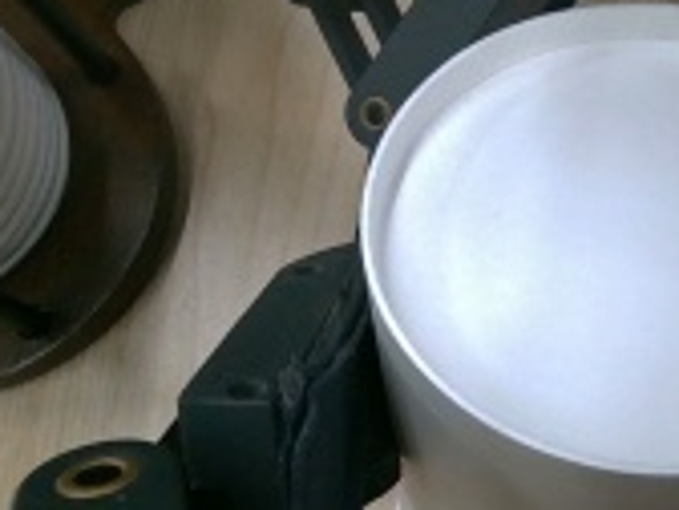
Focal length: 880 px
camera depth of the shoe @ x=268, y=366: not visible
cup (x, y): x=636, y=358
